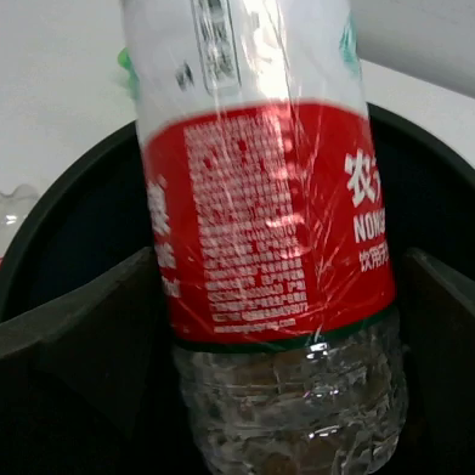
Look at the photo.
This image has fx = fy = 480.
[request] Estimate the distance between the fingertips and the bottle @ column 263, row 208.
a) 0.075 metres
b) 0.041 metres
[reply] b
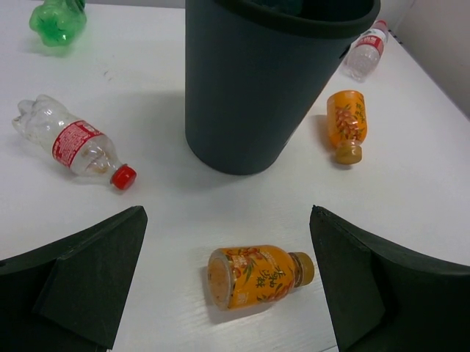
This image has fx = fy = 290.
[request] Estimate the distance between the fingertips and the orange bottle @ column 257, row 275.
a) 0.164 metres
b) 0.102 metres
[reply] a
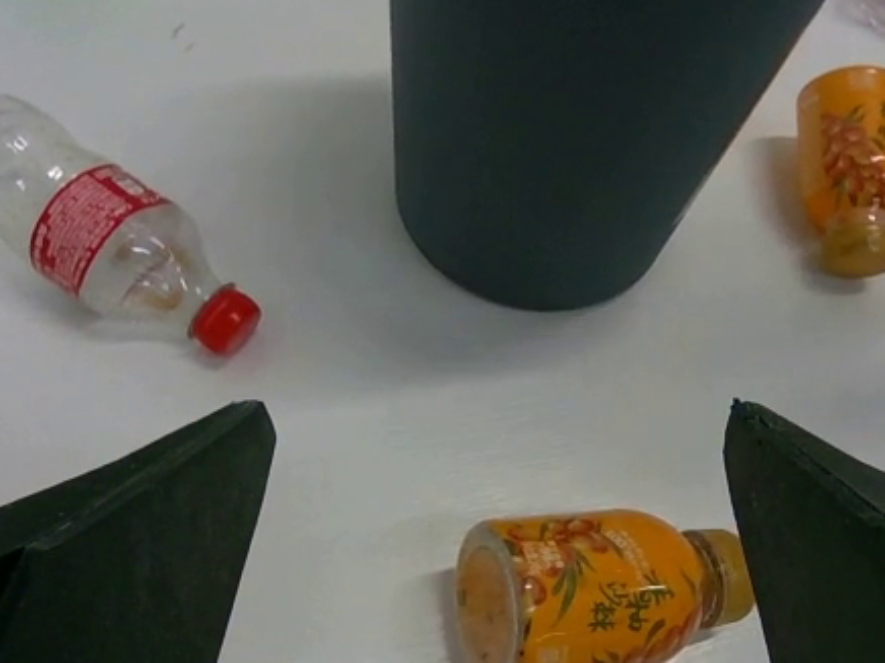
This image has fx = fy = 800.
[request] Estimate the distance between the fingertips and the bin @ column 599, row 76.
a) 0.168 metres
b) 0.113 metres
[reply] a
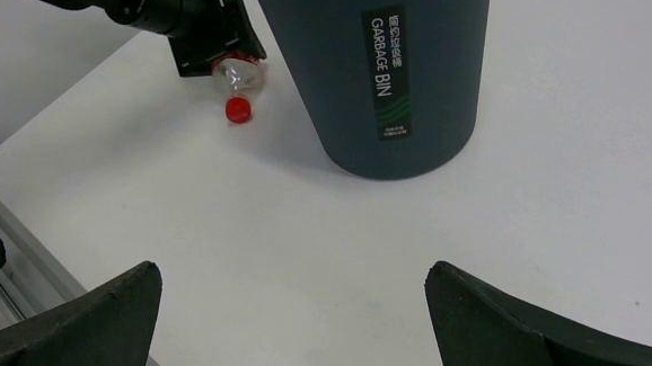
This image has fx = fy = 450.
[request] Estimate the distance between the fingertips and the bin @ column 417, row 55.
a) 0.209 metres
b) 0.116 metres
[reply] a
